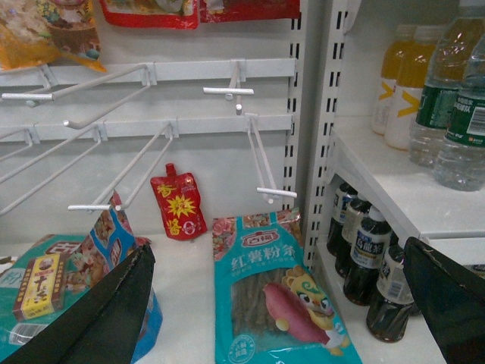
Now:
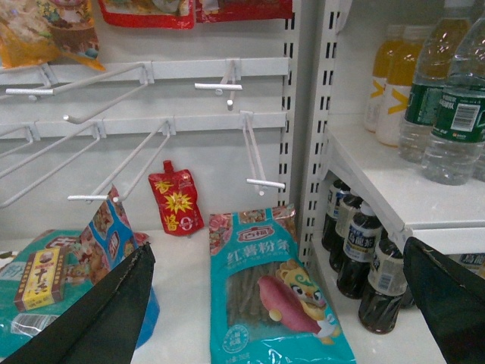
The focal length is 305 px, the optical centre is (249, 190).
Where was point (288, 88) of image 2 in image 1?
[294, 90]
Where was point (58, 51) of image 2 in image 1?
[58, 52]
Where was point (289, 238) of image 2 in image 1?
[294, 243]
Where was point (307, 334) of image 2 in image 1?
[315, 344]
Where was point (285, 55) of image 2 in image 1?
[291, 56]
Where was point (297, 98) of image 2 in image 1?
[303, 99]
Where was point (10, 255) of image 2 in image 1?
[9, 260]
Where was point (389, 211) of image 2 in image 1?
[403, 219]
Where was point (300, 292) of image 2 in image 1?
[307, 300]
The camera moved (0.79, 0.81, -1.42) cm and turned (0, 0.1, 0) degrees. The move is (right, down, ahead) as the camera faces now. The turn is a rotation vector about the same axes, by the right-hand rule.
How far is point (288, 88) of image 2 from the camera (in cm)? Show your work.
In image 1: (294, 90)
Lens distortion: small
With the camera's turn undone = (294, 90) rotated by (0, -0.1, 0) degrees = (293, 90)
Parallax in x = 293 - 288 = 5 px, too small to triangulate
Depth ≈ 59.5 cm
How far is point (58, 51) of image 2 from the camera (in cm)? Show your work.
In image 1: (58, 52)
Lens distortion: small
With the camera's turn undone = (58, 52) rotated by (0, -0.1, 0) degrees = (57, 52)
Parallax in x = 57 - 58 = -1 px, too small to triangulate
Depth ≈ 47.8 cm
